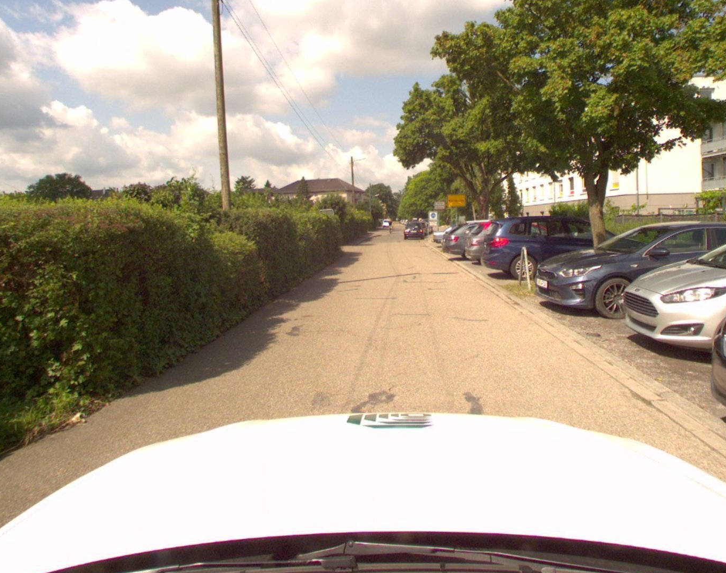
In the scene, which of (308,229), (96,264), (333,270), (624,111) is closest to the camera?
(96,264)

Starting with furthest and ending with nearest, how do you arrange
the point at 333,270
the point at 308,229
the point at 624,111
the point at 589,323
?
the point at 333,270, the point at 308,229, the point at 624,111, the point at 589,323

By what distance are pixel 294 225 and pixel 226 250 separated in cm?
458

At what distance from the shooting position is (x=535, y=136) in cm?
1054

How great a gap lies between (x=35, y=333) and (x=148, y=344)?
1.27 m

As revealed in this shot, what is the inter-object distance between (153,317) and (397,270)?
11435 mm

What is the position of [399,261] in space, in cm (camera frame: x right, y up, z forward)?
(151, 102, 2058)

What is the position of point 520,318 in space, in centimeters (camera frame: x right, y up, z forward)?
(248, -47, 809)

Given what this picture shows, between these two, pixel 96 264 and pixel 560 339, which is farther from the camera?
pixel 560 339

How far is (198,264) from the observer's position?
6.95 meters

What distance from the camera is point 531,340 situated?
6791 millimetres

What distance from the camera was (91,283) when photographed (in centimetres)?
469

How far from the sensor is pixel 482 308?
29.6ft

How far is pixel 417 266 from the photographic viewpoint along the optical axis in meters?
18.2

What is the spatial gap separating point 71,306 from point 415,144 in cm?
1965

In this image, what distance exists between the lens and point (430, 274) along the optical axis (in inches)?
602

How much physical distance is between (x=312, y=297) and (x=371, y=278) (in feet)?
12.4

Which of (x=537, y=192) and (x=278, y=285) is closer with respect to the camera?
(x=278, y=285)

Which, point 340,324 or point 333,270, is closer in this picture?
point 340,324

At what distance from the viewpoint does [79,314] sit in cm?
460

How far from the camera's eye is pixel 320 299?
1049 centimetres

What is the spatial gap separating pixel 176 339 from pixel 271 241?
428cm

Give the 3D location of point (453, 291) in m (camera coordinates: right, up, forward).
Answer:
(2.03, -0.08, 11.42)
